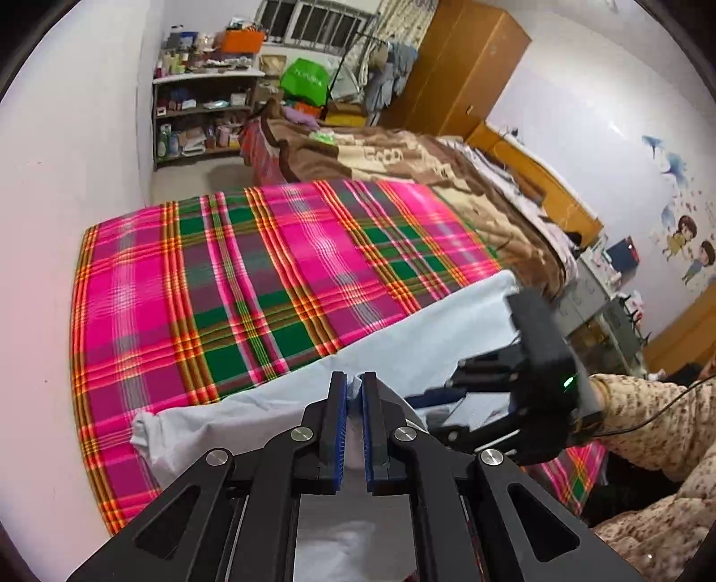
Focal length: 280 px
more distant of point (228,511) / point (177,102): point (177,102)
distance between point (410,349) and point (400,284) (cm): 10.8
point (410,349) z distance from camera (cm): 32.2
